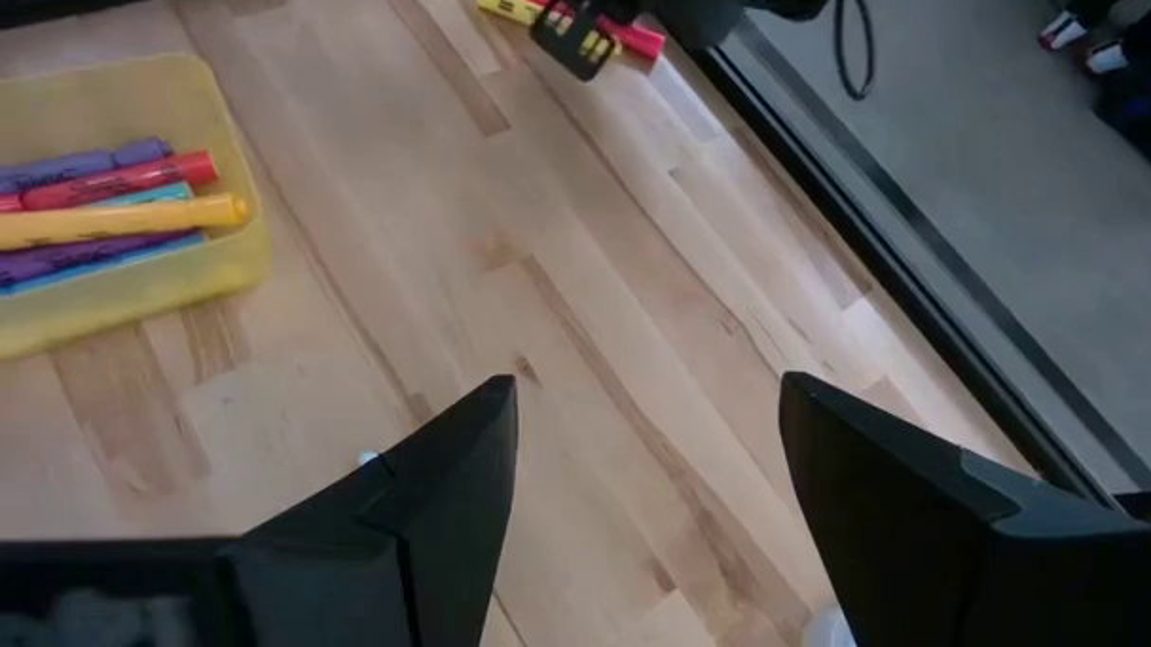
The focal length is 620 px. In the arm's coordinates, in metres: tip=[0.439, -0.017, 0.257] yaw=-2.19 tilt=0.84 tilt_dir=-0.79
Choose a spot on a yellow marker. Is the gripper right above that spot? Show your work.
Yellow marker: pixel (35, 228)
Going straight down, the gripper lands at: (536, 547)
Offset right in the picture ≈ -0.277 m
Offset up in the picture ≈ 0.147 m
Picture right, in the arm's axes = (cos(yaw), sin(yaw)) = (cos(-2.19), sin(-2.19)) = (-0.580, -0.814)
Picture up, in the arm's axes = (-sin(yaw), cos(yaw)) = (0.814, -0.580)
Move = offset right × picture right + offset up × picture up = -0.277 × (-0.580, -0.814) + 0.147 × (0.814, -0.580) = (0.280, 0.140) m
Goal = tip + move = (0.439, -0.017) + (0.280, 0.140) = (0.719, 0.123) m
Length of the move = √(0.280² + 0.140²) = 0.313 m
Lined up (within 0.02 m)? 0.313 ≥ 0.02, so no
